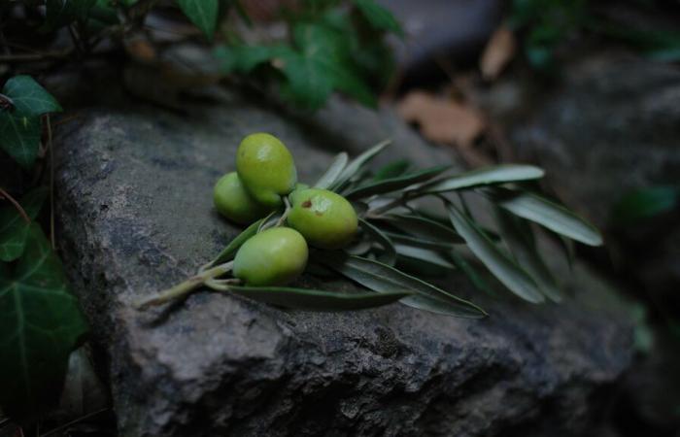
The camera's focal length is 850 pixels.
Q: What's the range from the camera to the olive stem near (184, 286)?
A: 0.166m
B: 0.235m
C: 0.117m
D: 0.083m
A: B: 0.235m
Q: What's the depth to the brown dried leaf near (442, 118)?
A: 0.808m
B: 0.468m
C: 0.271m
D: 0.157m
A: B: 0.468m
Q: Work out how much farther the point at (629, 207) lies from the camera than the green olive near (271, 257) does.
A: 0.037m
B: 0.375m
C: 0.081m
D: 0.174m
A: D: 0.174m
Q: Depth comparison between the olive leaf near (317, 297) and the twig near (51, 185): which is farther?
A: the twig
B: the olive leaf
A: A: the twig
Q: distance the green olive near (271, 257) and the olive stem near (184, 286)
A: 0.026m
B: 0.040m
A: A: 0.026m
Q: Is the point at (246, 94) less than 0.9m from the camera?
A: No
B: Yes
A: B: Yes
Q: closer to camera: the point at (525, 208) or the point at (590, 116)?
A: the point at (590, 116)
B: the point at (525, 208)
A: B: the point at (525, 208)
